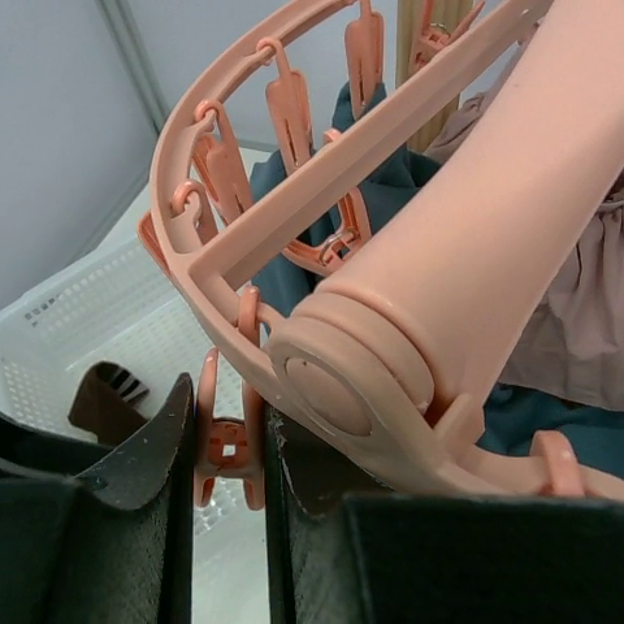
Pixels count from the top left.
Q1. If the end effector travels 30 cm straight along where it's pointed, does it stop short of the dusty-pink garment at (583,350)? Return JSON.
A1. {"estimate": false}

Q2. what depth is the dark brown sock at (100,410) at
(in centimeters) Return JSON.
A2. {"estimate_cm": 52.0}

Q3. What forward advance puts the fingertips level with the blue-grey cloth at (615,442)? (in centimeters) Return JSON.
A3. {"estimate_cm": 9.7}

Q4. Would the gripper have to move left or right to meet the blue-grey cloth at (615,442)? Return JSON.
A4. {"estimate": "right"}

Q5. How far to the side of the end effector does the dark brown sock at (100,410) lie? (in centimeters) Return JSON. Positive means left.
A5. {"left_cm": 14.5}

